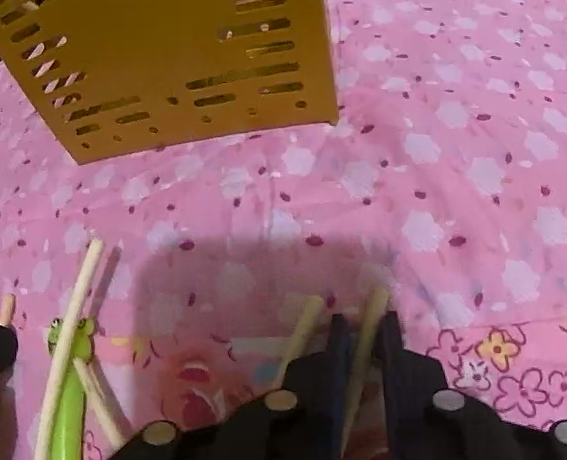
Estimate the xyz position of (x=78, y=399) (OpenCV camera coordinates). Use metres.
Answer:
(-0.082, 0.064, 0.129)

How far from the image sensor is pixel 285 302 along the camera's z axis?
0.136 m

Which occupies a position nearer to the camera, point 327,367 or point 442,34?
point 327,367

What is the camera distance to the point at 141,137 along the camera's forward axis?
189 mm

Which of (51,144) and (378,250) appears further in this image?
(51,144)

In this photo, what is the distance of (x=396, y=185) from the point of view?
0.492 ft

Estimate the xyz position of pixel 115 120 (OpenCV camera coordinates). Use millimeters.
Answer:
(-84, -52, 179)

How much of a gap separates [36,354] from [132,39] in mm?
140

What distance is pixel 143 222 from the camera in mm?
170

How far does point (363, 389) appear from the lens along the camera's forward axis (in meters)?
0.115

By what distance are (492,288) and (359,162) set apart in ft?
0.242

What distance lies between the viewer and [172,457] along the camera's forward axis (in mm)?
67

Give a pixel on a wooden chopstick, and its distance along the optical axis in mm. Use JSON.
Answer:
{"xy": [360, 366], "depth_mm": 116}

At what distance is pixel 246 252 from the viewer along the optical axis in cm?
15.0

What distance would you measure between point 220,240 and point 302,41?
0.085 metres

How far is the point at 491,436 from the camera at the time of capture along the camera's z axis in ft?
0.202

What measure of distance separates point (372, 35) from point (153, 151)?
0.449ft

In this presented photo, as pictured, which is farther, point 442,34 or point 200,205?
point 442,34
